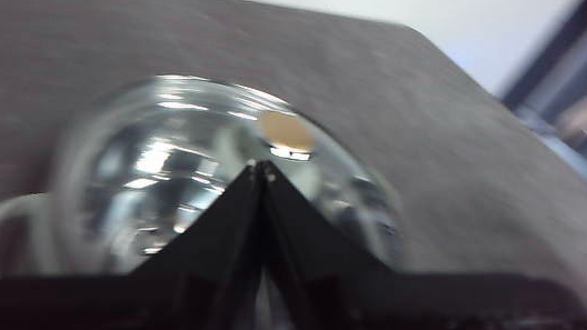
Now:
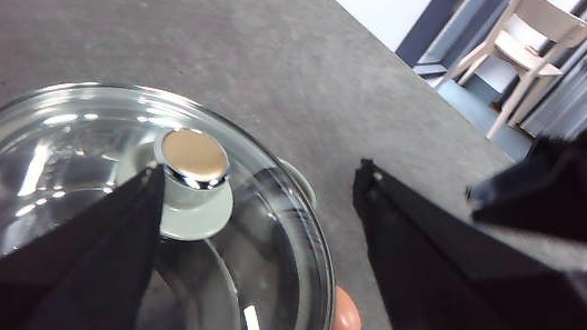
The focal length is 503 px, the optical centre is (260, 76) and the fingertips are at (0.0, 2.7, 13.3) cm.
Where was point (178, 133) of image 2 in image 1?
[272, 114]
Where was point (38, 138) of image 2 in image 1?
[150, 120]
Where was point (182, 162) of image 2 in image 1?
[274, 137]
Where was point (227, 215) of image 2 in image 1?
[315, 191]
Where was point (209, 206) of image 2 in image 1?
[297, 181]
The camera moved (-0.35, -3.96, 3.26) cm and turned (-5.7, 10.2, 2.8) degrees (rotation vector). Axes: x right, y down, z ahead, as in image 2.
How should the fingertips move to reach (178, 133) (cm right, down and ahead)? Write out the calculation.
Same point in image 1: (272, 114)
Lens distortion: small
With the camera's turn undone = (272, 114) rotated by (5.7, -10.2, -2.8) degrees = (183, 65)
Shift in y = 65 - 133 = -68 px
Pixels from centre = 65 - 76 = -11 px
Depth = (focal length × move down - pixels from centre × move ahead) / shift = (503 × (-3.96) - (-11) × 3.26) / (-68) = (-1991.88 - (-35.86)) / (-68) = -1956.02 / (-68) = 28.8 cm
Right of the camera = (x - centre x) × depth / focal length = (178 - 260) × 28.8 / 503 = -4.7 cm
Down from the camera = (y - centre y) × depth / focal length = (133 - 76) × 28.8 / 503 = 3.3 cm
From the fingertips = (right, down, depth) - fingertips = (-4.7, 3.3, 28.8) - (0.0, 2.7, 13.3) = (-4.7, 0.6, 15.5) cm
Would the fingertips close on that exact spot? no
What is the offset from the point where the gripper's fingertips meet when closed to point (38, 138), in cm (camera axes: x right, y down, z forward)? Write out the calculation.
Same point in image 1: (150, 120)
Lens distortion: small
With the camera's turn undone = (150, 120) rotated by (5.7, -10.2, -2.8) degrees = (53, 79)
Shift in y = 79 - 138 = -59 px
Pixels from centre = 79 - 76 = 3 px
Depth = (focal length × move down - pixels from centre × move ahead) / shift = (503 × (-3.96) - 3 × 3.26) / (-59) = (-1991.88 - 9.78) / (-59) = -2001.66 / (-59) = 33.9 cm
Right of the camera = (x - centre x) × depth / focal length = (38 - 260) × 33.9 / 503 = -15.0 cm
Down from the camera = (y - centre y) × depth / focal length = (138 - 76) × 33.9 / 503 = 4.2 cm
From the fingertips = (right, down, depth) - fingertips = (-15.0, 4.2, 33.9) - (0.0, 2.7, 13.3) = (-15.0, 1.5, 20.6) cm
Would the fingertips close on that exact spot? no
